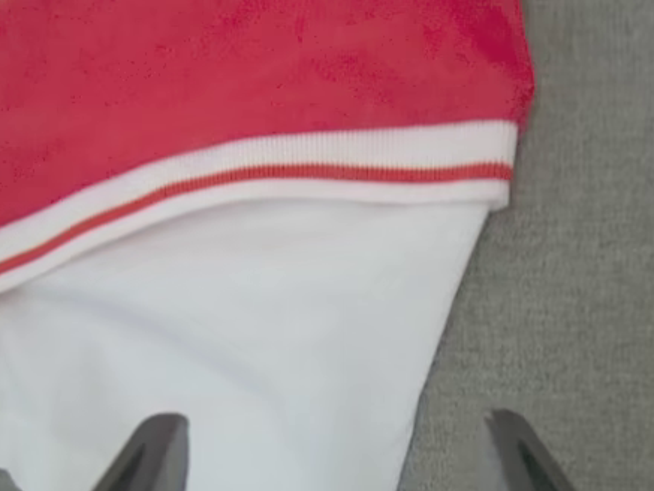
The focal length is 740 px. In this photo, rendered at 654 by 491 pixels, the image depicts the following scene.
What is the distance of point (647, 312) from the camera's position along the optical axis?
151mm

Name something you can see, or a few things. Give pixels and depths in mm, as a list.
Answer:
- red jersey (118, 45): 200 mm

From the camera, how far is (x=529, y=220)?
16.1 centimetres

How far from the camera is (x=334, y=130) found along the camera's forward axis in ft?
0.55

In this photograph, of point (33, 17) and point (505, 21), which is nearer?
point (505, 21)

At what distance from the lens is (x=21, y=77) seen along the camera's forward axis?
211 millimetres

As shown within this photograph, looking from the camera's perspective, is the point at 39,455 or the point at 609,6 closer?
the point at 609,6

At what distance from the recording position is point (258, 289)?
17.6 centimetres

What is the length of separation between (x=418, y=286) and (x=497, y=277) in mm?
18

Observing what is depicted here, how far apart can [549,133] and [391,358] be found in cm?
6.0

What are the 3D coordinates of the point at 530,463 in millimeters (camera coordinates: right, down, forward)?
(27, 28, 93)

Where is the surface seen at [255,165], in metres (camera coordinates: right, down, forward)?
(-0.016, -0.017, 0.171)

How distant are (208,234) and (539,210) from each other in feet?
0.25

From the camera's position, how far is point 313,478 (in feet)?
0.56

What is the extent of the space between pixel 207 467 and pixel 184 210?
0.209ft

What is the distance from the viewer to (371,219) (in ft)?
0.55

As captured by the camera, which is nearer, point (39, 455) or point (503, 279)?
point (503, 279)

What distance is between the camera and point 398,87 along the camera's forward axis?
16.5 cm
